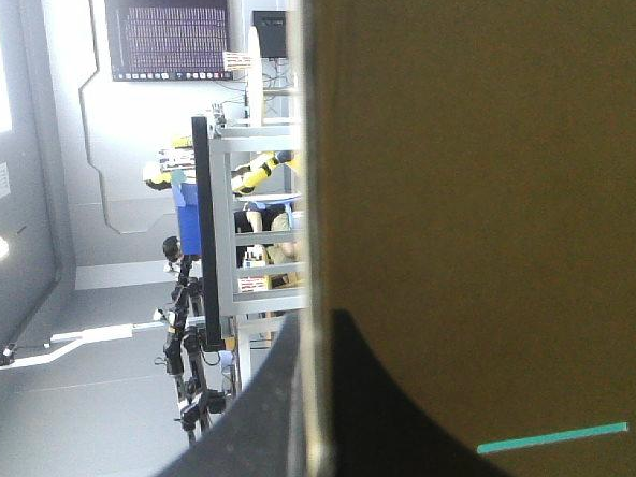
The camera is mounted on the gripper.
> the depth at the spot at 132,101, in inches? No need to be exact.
I'd say 154 in.
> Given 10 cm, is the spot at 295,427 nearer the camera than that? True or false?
true
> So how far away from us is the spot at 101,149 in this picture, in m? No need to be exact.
The depth is 3.98 m.
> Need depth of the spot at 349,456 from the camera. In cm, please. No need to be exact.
Roughly 7 cm from the viewpoint.
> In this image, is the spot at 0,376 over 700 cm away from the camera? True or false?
false
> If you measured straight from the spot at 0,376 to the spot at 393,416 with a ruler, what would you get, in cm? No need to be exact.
The distance is about 390 cm.
